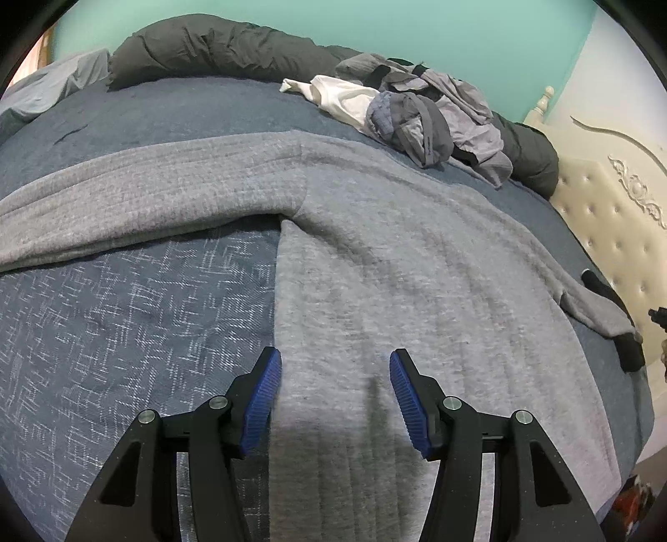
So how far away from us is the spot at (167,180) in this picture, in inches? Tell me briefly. Around 7.5 inches.
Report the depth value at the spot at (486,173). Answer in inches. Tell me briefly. 23.4 inches, roughly.
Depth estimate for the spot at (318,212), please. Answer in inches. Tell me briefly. That's 7.8 inches.
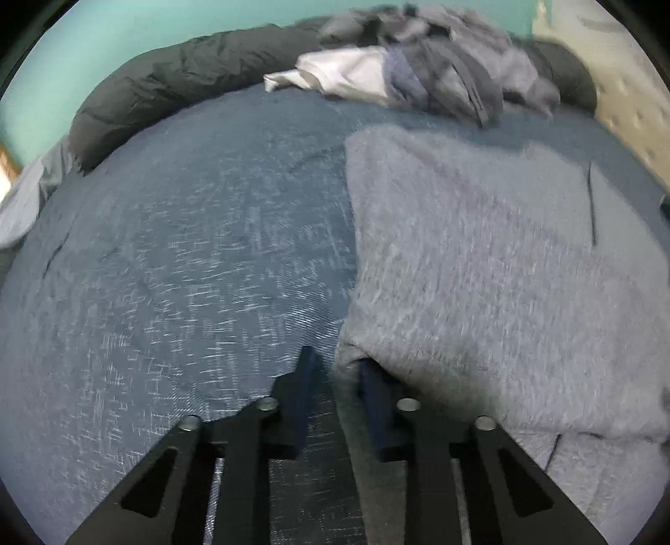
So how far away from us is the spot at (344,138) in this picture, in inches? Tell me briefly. Around 10.4 inches.
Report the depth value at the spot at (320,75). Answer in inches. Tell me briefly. 13.4 inches, roughly.
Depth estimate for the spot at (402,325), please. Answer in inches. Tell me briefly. That's 4.8 inches.
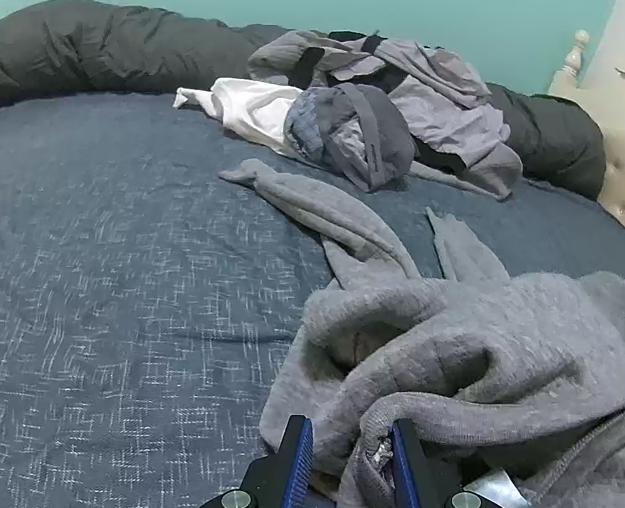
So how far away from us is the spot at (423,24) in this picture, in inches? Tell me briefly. Around 40.4 inches.
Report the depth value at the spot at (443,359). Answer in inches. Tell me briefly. 5.2 inches, roughly.
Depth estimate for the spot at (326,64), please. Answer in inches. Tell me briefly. That's 27.9 inches.
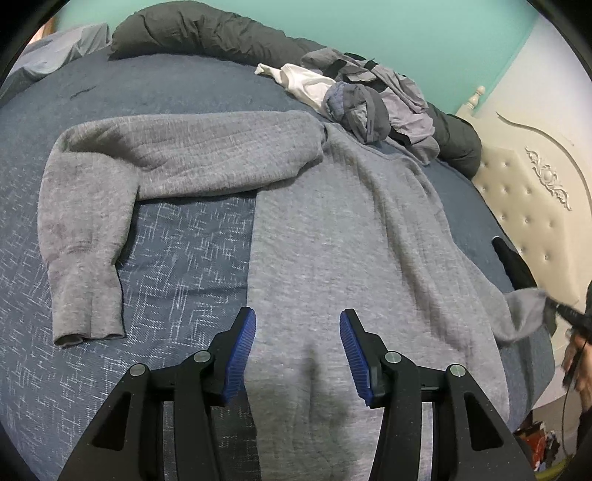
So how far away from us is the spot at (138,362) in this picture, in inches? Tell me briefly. Around 4.4 inches.
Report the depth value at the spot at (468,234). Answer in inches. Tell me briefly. 20.1 inches, roughly.
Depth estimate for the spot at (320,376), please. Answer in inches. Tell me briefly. That's 6.4 inches.
